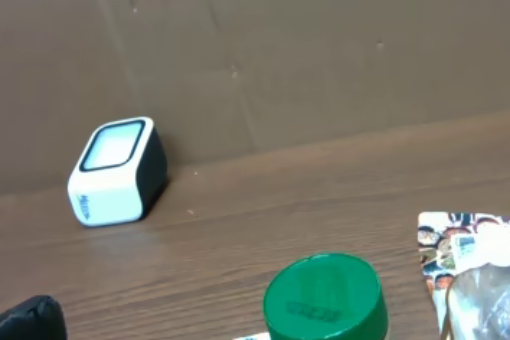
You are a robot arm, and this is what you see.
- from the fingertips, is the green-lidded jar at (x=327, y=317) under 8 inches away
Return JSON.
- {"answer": true}
